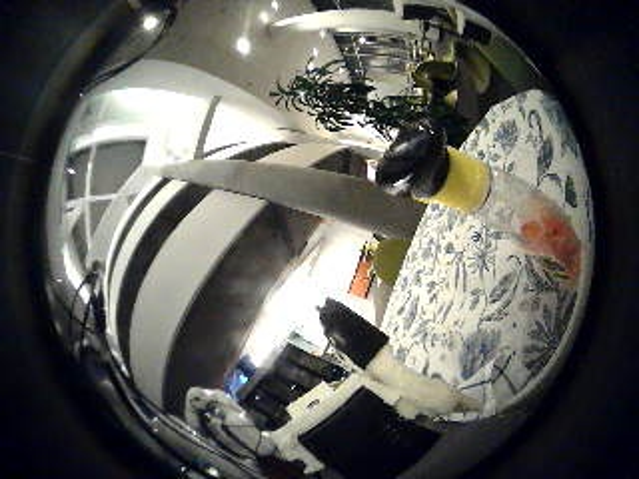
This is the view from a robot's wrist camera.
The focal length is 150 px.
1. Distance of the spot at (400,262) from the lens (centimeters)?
About 128.1 cm
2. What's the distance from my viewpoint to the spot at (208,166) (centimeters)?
About 254.8 cm
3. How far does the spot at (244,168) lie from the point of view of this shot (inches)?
About 87.7 in
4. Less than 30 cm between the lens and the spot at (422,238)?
No
